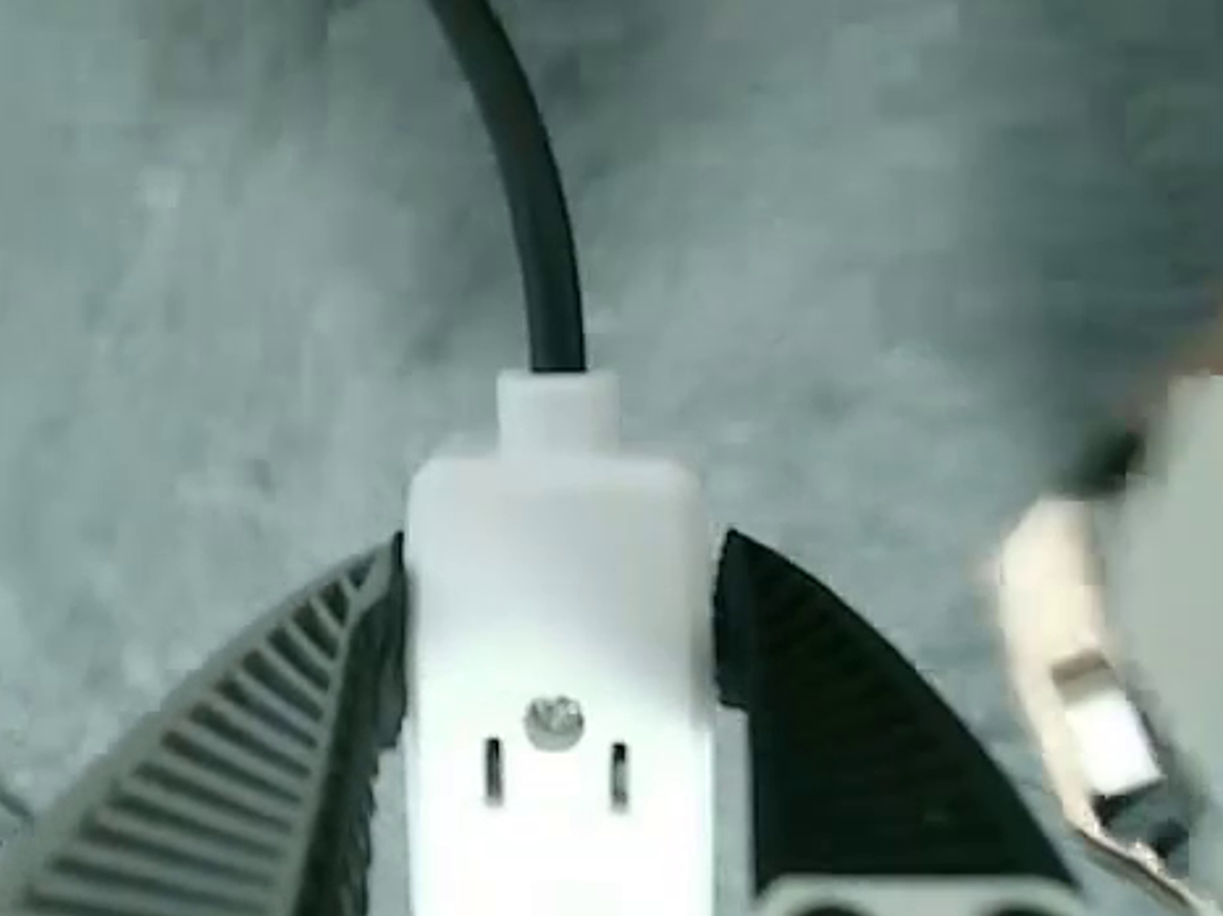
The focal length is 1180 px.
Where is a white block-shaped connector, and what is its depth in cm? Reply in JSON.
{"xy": [560, 557], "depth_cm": 11.6}
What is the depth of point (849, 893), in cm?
7.7
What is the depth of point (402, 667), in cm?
11.9
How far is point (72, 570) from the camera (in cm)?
21.0
